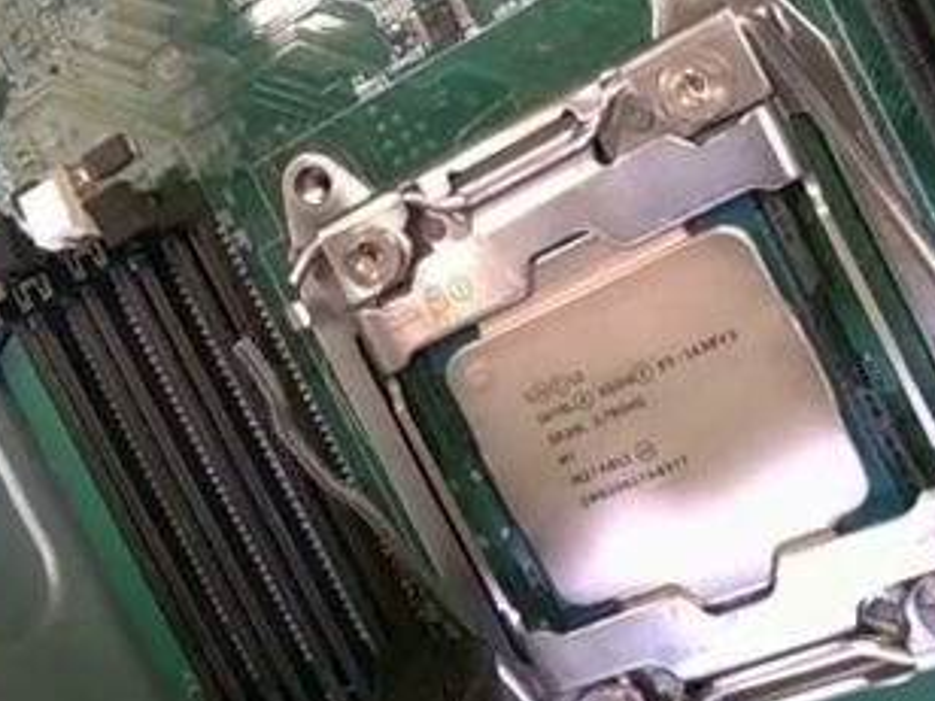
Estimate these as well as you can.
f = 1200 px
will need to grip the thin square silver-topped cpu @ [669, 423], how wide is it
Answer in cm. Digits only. 4.3
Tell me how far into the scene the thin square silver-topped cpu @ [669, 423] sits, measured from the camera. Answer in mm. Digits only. 148
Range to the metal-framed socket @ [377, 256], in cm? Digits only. 15.9
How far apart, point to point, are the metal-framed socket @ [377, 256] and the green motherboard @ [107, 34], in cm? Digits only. 5.2
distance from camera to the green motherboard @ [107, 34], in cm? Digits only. 17.2
